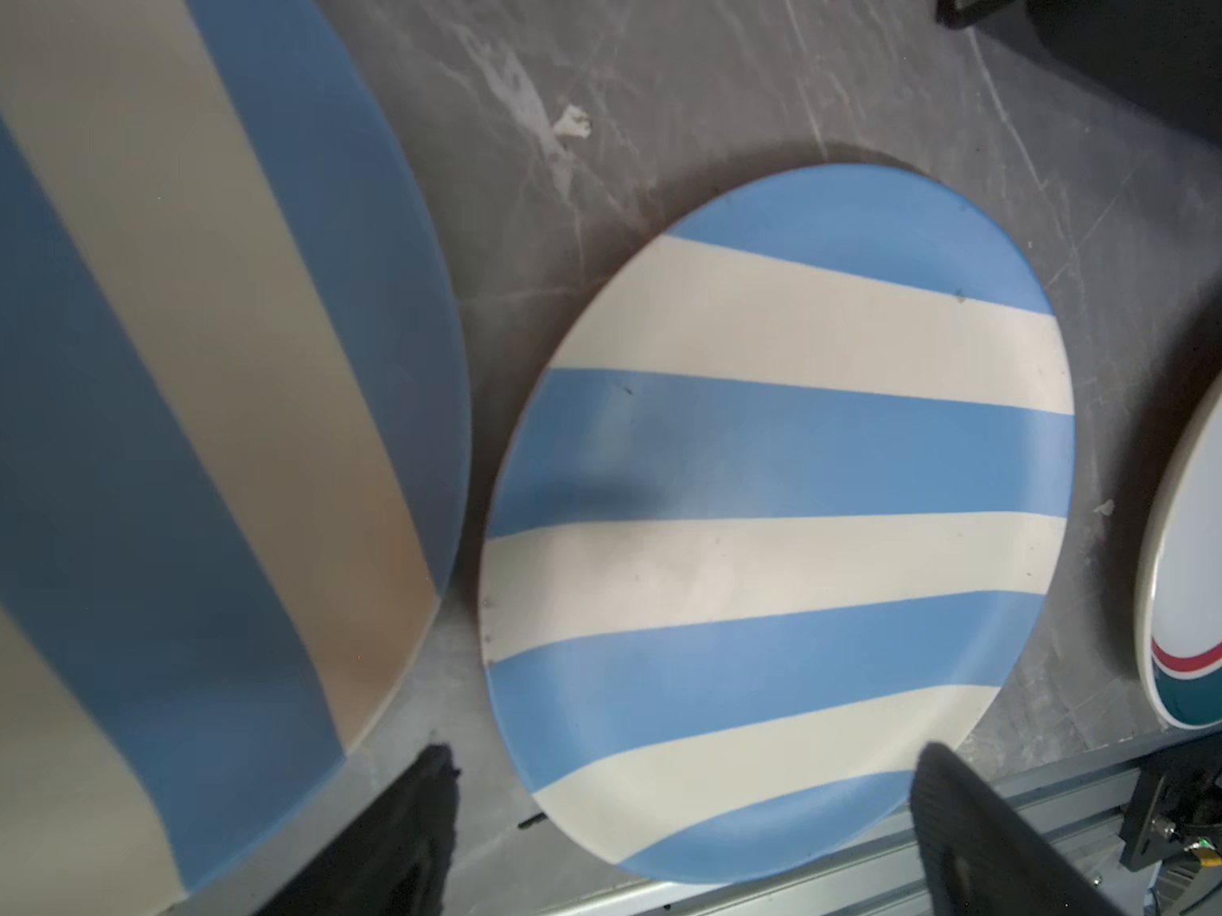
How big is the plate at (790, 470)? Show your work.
True size ≈ 19.6 cm
Edges: (600, 857), (950, 192)
Size in pixels = √((950 − 600)² + (857 − 192)²) = 751 px
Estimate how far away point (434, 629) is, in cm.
12.9
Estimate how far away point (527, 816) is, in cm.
15.0
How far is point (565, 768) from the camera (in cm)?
14.2
